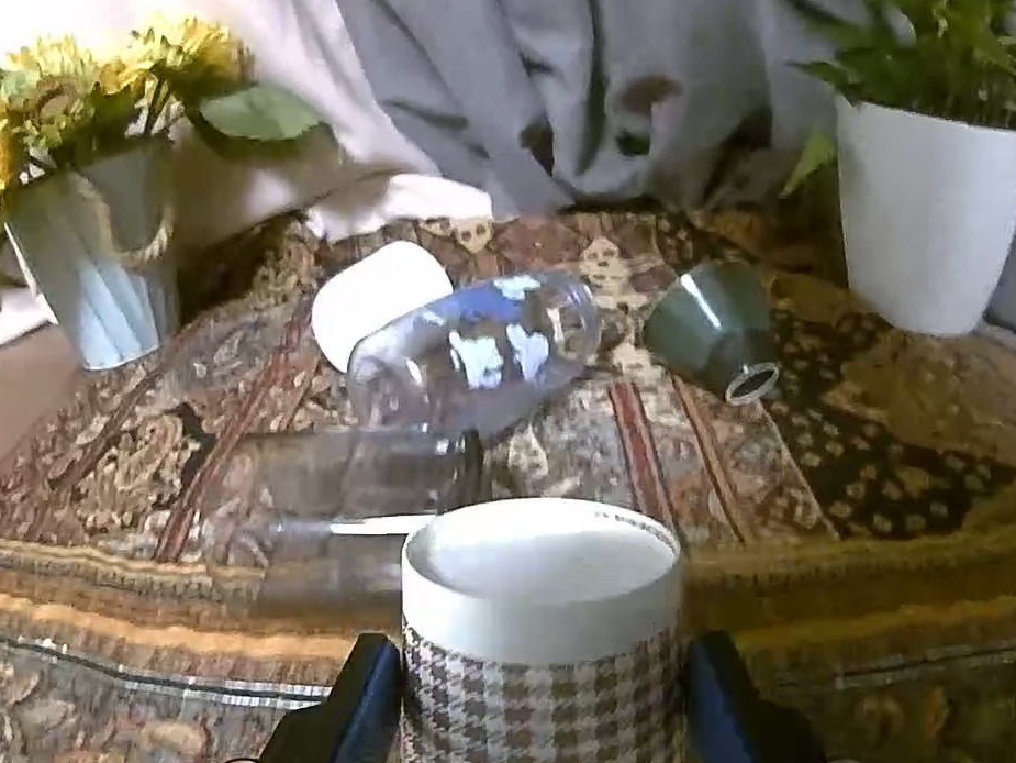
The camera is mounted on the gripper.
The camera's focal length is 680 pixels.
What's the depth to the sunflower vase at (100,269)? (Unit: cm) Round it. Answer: That's 40 centimeters.
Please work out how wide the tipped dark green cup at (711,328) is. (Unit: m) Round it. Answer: It measures about 0.07 meters.
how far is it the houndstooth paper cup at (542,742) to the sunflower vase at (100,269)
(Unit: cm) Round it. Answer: It comes to 48 centimeters.
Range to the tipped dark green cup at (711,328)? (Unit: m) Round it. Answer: I'd say 0.32 meters.
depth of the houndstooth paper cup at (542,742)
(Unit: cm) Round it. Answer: That's 10 centimeters.
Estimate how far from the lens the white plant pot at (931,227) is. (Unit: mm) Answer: Approximately 350 millimeters.
